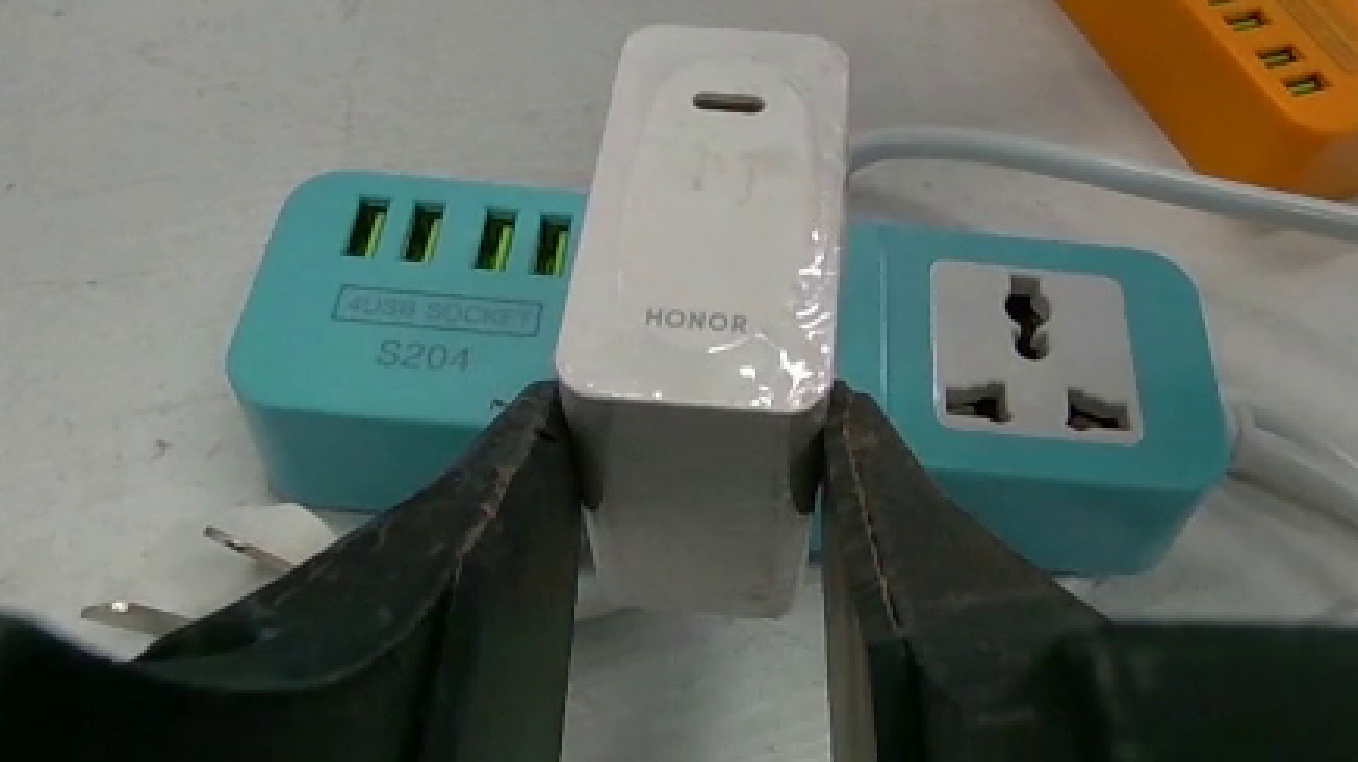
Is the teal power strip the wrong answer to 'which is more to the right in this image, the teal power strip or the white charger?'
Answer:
no
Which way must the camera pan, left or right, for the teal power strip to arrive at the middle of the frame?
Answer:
right
